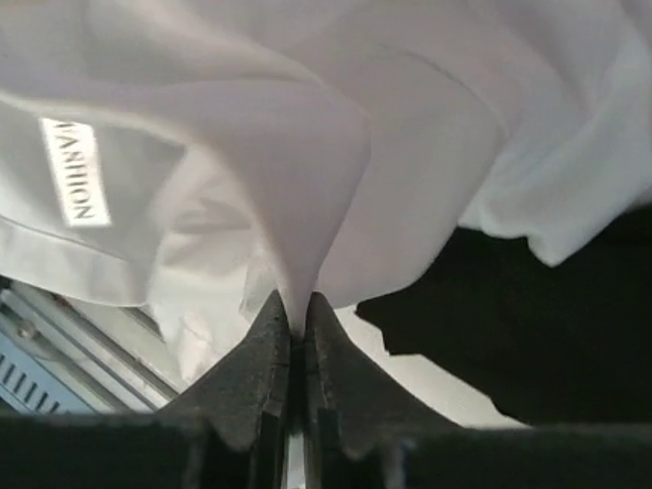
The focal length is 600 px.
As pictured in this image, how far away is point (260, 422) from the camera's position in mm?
72

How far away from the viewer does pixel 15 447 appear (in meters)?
0.032

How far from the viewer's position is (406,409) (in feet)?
0.259

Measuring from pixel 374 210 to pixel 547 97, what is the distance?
10.8cm

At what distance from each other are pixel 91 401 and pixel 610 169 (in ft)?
1.147

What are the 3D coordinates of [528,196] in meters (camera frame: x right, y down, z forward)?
(0.100, -0.024, 0.297)

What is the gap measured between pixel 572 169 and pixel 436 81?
3.45 inches

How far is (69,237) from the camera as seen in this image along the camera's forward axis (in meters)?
0.215

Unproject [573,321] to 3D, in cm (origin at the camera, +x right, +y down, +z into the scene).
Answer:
(12.1, 3.7, 29.6)

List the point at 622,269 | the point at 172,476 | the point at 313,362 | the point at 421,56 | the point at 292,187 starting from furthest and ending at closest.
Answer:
the point at 622,269
the point at 421,56
the point at 292,187
the point at 313,362
the point at 172,476

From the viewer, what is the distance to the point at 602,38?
0.282m

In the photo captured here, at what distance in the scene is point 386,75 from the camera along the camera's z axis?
26.1 cm

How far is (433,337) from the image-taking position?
1.067 ft

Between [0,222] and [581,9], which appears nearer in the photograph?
[0,222]

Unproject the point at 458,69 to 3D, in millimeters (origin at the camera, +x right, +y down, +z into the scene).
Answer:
(58, -77, 259)

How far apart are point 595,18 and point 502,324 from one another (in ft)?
0.504

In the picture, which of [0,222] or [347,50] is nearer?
[0,222]

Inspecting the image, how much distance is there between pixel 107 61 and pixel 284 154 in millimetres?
102

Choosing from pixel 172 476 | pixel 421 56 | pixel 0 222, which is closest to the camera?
pixel 172 476

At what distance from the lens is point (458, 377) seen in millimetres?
325

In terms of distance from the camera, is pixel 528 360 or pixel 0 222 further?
pixel 528 360

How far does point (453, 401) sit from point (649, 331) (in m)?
0.112

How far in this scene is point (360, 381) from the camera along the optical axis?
0.295 feet
